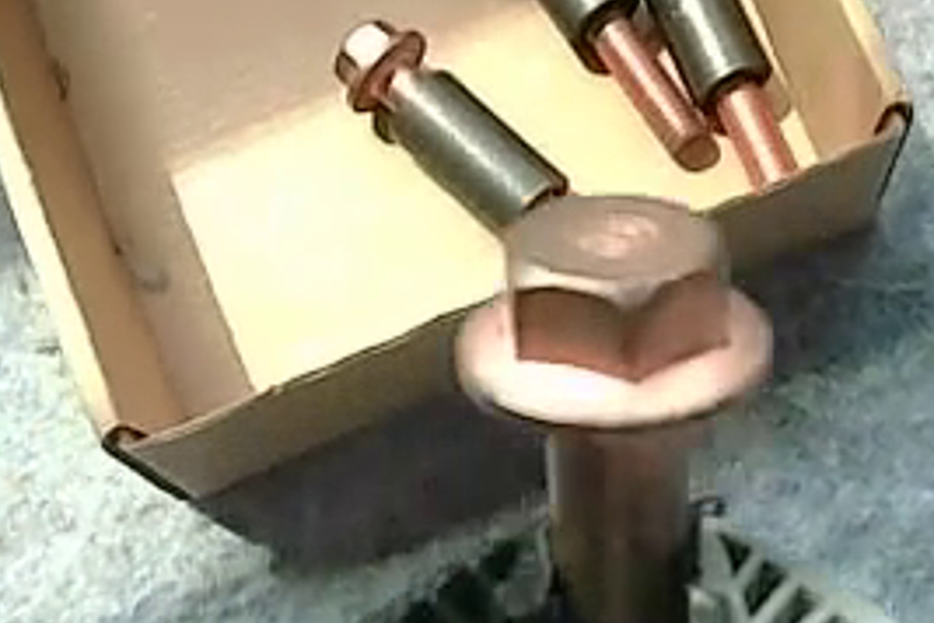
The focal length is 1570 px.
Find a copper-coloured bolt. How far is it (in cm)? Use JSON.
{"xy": [697, 5], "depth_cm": 32.3}
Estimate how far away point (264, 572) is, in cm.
30.7
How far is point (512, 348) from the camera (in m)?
0.112
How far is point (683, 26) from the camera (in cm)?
32.2
